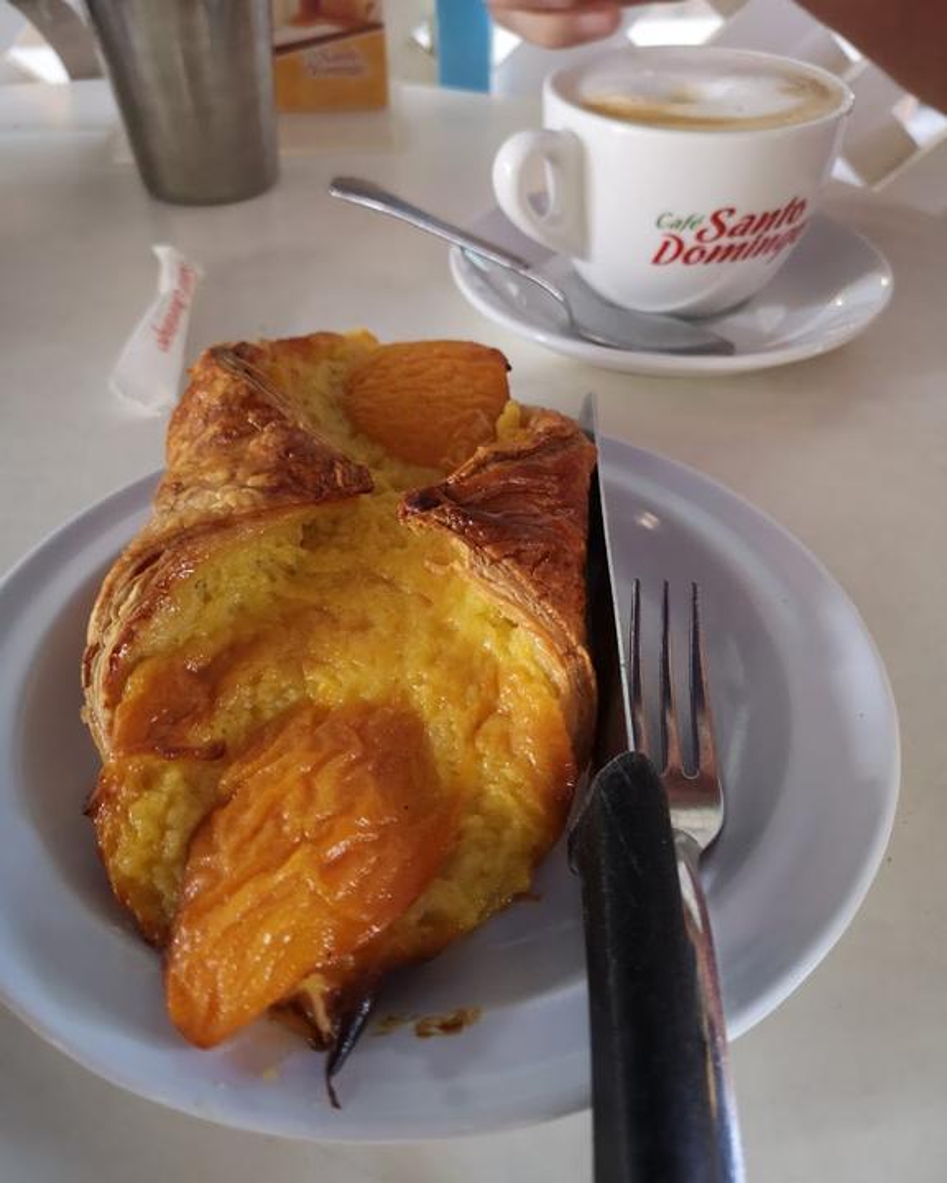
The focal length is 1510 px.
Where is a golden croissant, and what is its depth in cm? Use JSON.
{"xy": [341, 674], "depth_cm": 31.2}
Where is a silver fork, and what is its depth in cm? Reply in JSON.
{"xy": [689, 832], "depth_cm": 30.3}
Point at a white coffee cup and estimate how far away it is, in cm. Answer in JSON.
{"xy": [678, 171], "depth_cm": 44.4}
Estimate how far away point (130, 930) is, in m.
0.291
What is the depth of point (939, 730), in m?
0.350
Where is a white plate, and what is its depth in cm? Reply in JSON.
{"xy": [753, 327], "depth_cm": 48.6}
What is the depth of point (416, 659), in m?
0.316
